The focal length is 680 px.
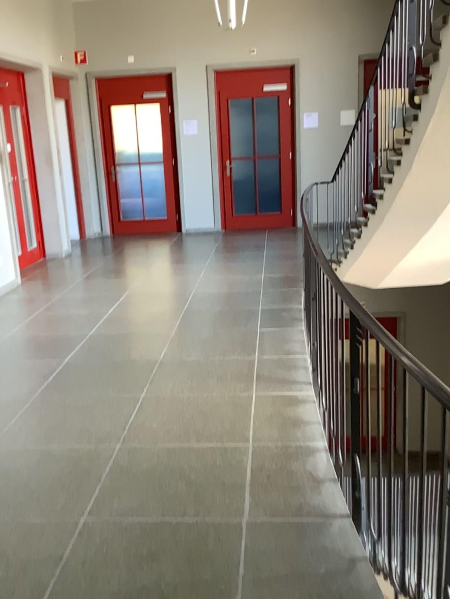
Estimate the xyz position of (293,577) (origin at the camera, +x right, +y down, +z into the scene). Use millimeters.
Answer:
(245, 996, 2431)

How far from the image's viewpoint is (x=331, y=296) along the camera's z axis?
134 inches

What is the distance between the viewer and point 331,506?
2895 mm

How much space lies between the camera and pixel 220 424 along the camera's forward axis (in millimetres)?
3739

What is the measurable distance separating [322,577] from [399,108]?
321 cm

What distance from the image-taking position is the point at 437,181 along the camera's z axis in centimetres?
479

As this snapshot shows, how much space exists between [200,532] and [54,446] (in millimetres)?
1131

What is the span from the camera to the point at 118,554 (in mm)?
2584

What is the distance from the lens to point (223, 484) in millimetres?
3089

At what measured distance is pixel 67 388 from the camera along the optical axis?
4.28 metres

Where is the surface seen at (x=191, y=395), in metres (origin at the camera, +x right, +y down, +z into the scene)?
(-0.21, 0.59, 4.14)

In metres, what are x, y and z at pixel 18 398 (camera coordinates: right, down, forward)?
(-1.27, 0.61, 4.15)

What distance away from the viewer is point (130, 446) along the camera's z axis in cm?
349

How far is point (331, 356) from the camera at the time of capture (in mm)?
3302
